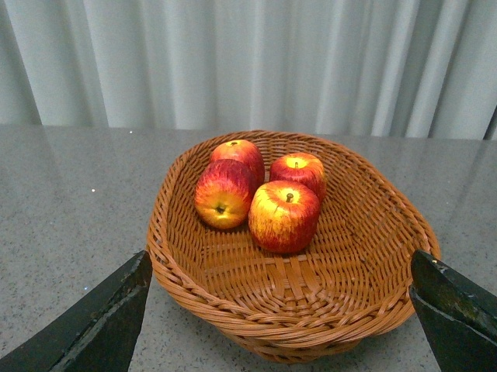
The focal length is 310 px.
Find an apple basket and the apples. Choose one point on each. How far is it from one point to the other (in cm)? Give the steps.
Apple basket: pixel (349, 287), depth: about 27.1 cm
Apples: pixel (285, 216), depth: about 27.7 cm
Gap across the image: about 8.4 cm
Depth gap = 27.7 - 27.1 = 0.6 cm
Distance = sqrt(gap across the image^2 + depth gap^2) = sqrt(8.4^2 + 0.6^2) = 8.4 cm
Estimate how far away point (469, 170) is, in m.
0.52
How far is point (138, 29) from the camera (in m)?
0.61
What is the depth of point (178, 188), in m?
0.33
